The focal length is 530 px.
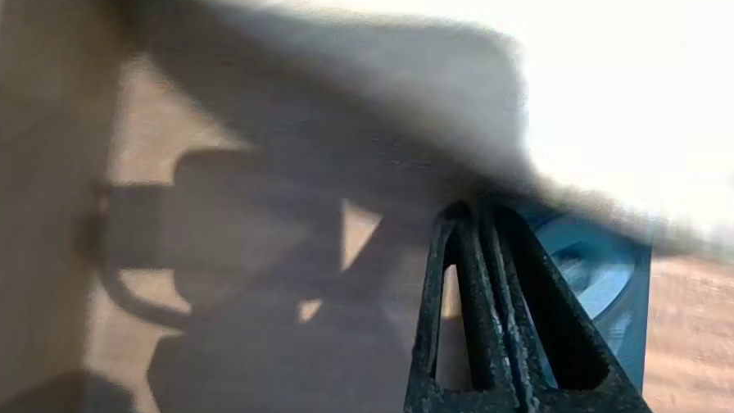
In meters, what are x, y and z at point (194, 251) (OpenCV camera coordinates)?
(-0.052, 0.014, 0.160)

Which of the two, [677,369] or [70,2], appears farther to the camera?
[677,369]

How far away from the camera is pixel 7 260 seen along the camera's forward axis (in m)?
0.116

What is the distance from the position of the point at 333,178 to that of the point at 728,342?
0.455 ft

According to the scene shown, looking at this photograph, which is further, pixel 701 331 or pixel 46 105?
pixel 701 331

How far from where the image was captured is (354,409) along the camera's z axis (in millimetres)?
166

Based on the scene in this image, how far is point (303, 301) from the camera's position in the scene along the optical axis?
0.163 metres

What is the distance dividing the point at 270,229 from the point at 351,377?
0.053 metres

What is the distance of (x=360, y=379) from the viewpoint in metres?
0.166

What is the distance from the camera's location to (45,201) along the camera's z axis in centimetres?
12.6

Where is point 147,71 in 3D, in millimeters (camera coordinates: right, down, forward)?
(-64, -40, 156)

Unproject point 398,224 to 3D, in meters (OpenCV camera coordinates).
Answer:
(0.010, 0.005, 0.160)

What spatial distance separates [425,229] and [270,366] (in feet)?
0.211

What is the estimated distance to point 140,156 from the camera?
0.157 meters

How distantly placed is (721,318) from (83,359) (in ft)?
0.660

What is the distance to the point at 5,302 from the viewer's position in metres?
0.117

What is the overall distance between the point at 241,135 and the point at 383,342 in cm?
7.7

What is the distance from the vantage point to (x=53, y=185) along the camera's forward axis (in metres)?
0.128

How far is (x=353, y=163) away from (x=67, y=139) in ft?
0.247

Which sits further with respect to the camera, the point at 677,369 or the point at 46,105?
the point at 677,369

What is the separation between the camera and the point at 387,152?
0.157 meters
